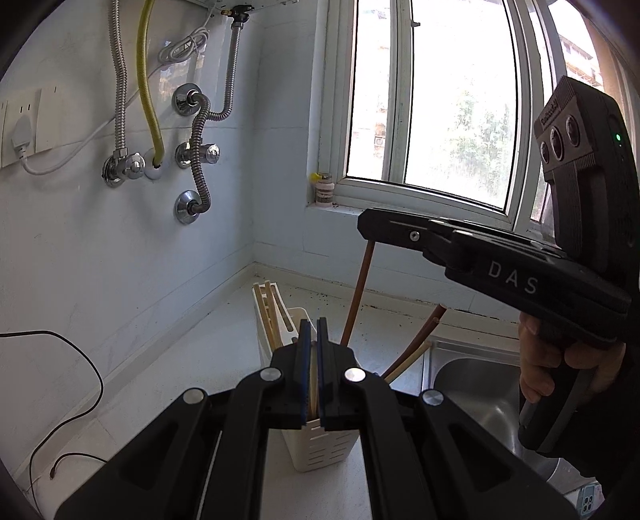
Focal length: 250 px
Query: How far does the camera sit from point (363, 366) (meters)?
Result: approximately 0.423 m
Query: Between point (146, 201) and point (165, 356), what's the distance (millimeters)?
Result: approximately 288 mm
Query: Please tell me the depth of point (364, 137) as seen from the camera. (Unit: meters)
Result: approximately 0.541 m
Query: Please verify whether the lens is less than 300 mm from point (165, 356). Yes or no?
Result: no
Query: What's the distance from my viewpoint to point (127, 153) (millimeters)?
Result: approximately 233 mm
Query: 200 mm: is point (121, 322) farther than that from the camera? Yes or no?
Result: yes
